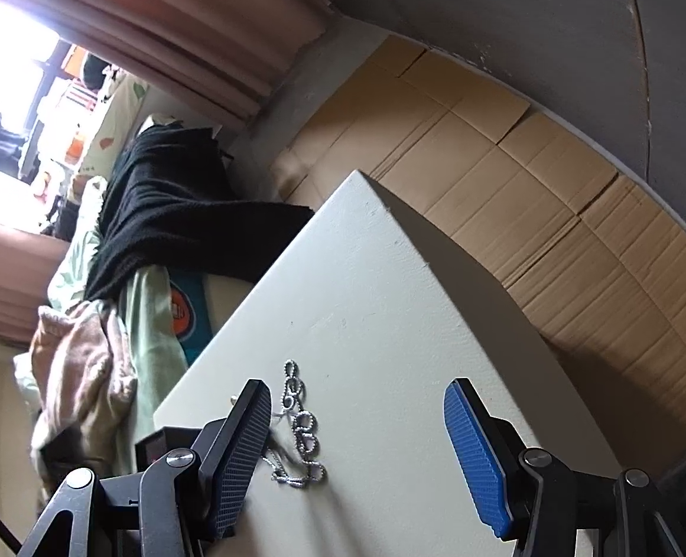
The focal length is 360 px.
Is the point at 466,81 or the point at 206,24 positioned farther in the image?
the point at 206,24

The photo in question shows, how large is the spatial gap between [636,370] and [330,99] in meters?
1.180

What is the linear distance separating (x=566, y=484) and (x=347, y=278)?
0.211m

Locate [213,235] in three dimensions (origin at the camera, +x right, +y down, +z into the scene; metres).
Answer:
(-0.305, -0.103, 0.820)

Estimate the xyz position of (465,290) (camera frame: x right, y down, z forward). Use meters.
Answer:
(0.083, 0.008, 0.239)

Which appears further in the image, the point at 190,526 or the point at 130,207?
the point at 130,207

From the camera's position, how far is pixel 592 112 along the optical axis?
46.4 cm

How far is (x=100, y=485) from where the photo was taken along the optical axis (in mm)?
65

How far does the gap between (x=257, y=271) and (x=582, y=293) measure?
746mm

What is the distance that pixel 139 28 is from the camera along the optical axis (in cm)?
96.1

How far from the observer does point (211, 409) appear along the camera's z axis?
0.345 metres

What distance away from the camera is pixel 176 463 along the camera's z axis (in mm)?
72

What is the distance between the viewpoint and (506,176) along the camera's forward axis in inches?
25.83

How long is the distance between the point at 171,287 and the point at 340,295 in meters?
0.577

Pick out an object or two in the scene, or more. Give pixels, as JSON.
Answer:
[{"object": "chain", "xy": [300, 435]}]

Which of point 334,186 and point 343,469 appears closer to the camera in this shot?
point 343,469

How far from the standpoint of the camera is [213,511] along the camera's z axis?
0.210 ft

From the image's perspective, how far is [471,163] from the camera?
2.363 feet
